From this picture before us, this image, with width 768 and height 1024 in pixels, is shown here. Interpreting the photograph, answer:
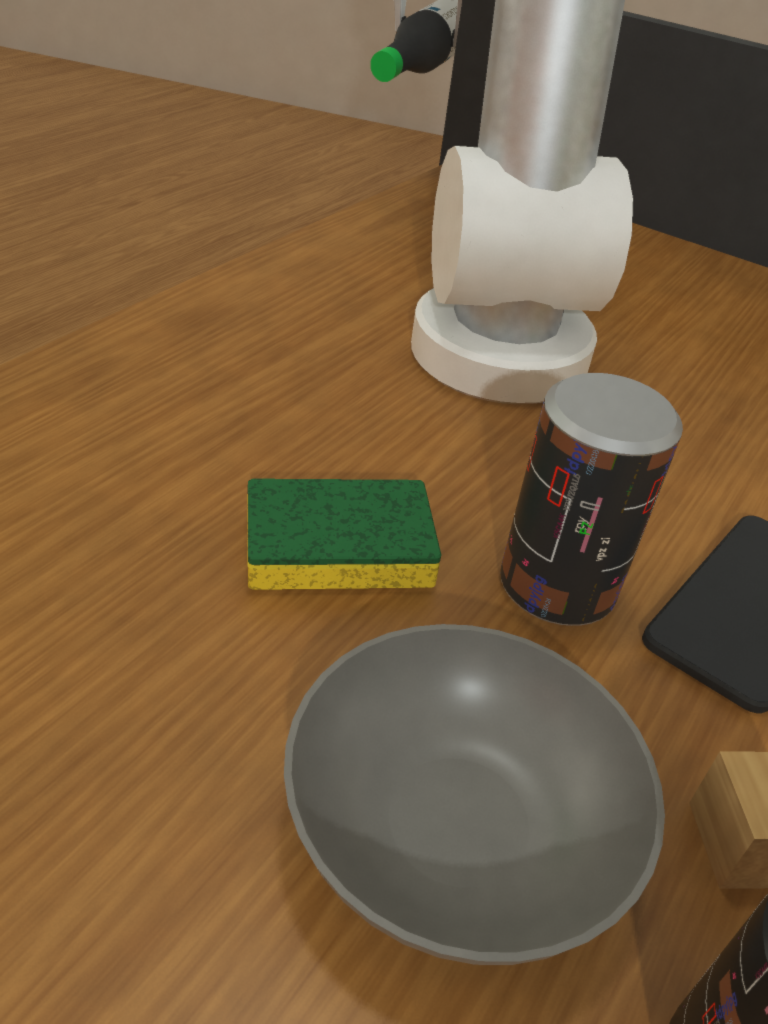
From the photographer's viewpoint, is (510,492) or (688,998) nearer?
(688,998)

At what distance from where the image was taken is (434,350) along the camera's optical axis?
0.640 meters

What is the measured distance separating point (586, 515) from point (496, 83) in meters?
0.306

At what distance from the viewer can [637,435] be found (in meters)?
0.406

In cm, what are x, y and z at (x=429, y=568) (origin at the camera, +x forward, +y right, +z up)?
(47.8, 2.4, -3.0)

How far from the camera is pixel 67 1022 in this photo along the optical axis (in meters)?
0.310

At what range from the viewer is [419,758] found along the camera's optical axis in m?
0.402

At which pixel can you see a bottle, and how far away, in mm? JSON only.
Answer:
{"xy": [418, 42], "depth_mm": 960}

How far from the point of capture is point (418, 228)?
33.93 inches

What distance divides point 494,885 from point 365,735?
0.082 metres

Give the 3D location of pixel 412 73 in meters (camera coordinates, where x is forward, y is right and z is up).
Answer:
(3.362, 0.107, 1.651)

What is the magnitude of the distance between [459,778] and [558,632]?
0.370ft

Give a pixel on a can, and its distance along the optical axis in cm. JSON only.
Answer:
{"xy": [587, 495], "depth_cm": 41.9}

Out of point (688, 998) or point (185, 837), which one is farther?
point (185, 837)

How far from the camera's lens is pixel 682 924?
1.181 ft

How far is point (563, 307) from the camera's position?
628mm

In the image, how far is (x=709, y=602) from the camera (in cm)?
49.3

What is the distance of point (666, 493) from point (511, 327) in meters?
0.159

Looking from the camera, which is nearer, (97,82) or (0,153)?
(0,153)
